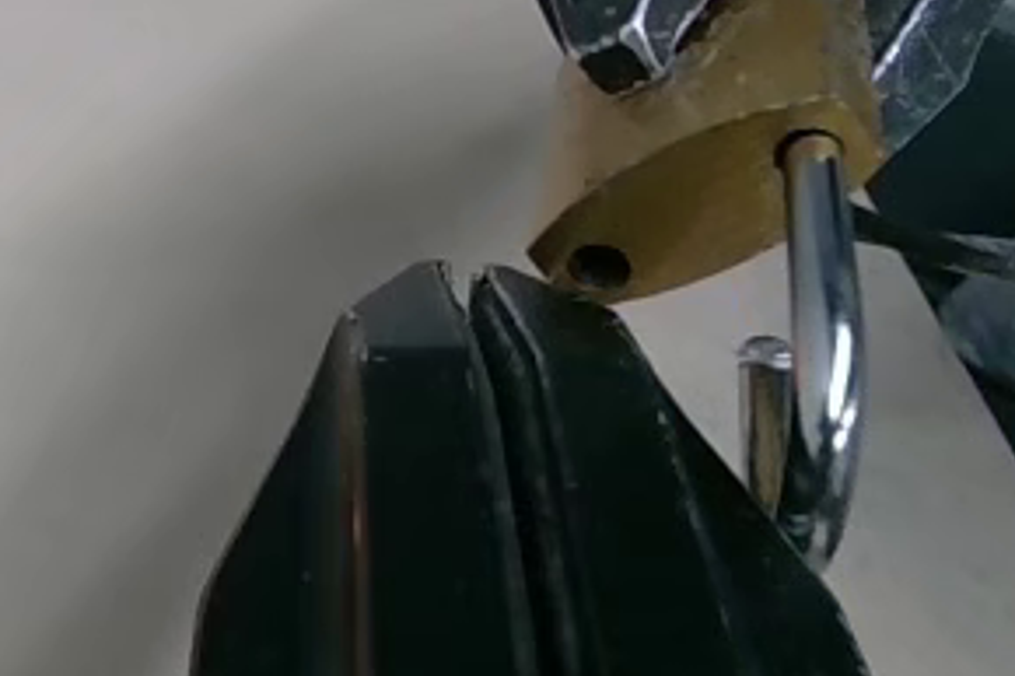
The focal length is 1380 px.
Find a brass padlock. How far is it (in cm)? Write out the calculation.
Location: (663, 187)
Edge pixels: (537, 239), (865, 30)
Size in the image = sqrt((865 - 537)^2 + (239 - 30)^2) = 389 px
Physical size: about 2.6 cm
Depth = focal length * physical size / size in the image = 1380 * 2.6 / 389 = 9.2 cm
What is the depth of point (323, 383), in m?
0.08
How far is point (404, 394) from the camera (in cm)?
7.7
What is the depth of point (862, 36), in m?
0.09
